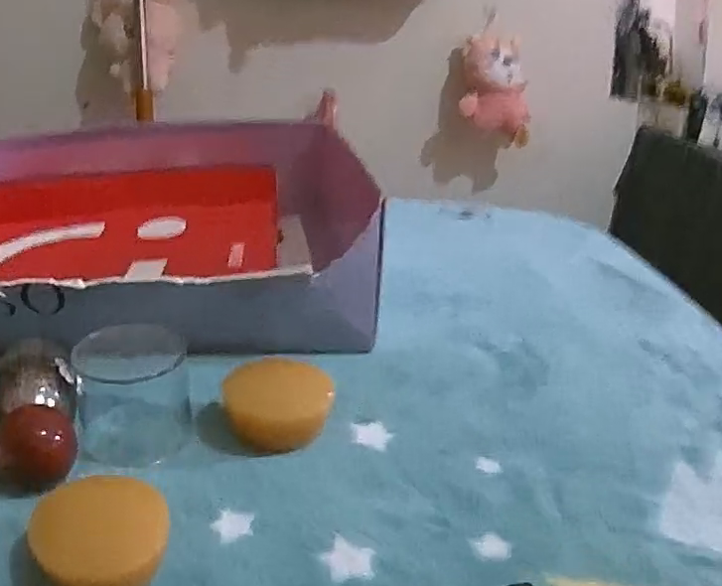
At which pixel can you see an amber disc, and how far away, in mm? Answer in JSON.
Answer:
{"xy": [97, 536], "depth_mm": 130}

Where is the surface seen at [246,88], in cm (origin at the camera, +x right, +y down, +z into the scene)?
(-22.9, -45.5, 127.4)

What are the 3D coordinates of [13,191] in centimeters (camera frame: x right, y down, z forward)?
(-24.9, -8.6, 39.4)

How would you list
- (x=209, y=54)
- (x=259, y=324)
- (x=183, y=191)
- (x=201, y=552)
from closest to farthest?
(x=201, y=552) < (x=259, y=324) < (x=183, y=191) < (x=209, y=54)

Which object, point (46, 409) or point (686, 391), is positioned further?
point (686, 391)

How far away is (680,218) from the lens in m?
1.233

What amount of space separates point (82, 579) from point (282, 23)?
1.292m

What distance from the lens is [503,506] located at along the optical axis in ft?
0.588

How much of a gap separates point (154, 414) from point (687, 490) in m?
0.190

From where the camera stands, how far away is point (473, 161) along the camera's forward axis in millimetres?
1411

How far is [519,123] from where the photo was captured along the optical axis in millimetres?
1290

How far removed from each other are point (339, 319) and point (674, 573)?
0.520 ft

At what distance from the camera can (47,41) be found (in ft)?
3.779

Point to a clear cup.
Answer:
(132, 402)

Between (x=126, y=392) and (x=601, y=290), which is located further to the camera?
(x=601, y=290)

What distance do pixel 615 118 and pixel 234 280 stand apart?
1.448 metres

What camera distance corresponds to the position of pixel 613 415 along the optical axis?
0.233 metres

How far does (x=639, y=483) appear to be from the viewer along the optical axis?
194 millimetres

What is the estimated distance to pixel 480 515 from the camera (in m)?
0.174
